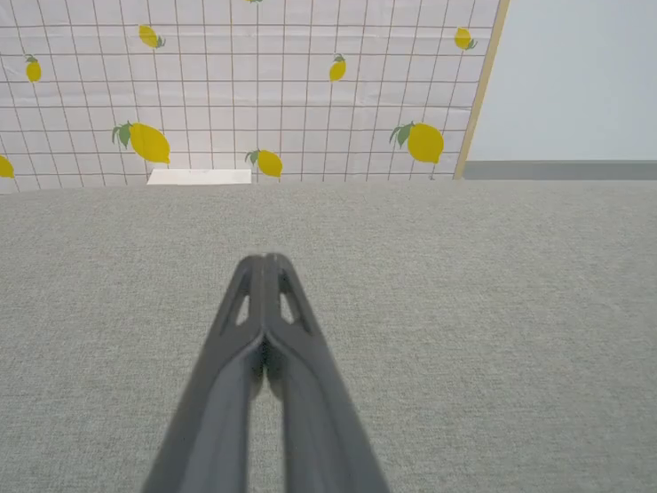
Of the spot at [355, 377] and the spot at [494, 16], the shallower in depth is the spot at [355, 377].
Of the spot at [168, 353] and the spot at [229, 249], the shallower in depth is the spot at [168, 353].
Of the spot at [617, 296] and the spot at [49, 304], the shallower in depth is the spot at [49, 304].
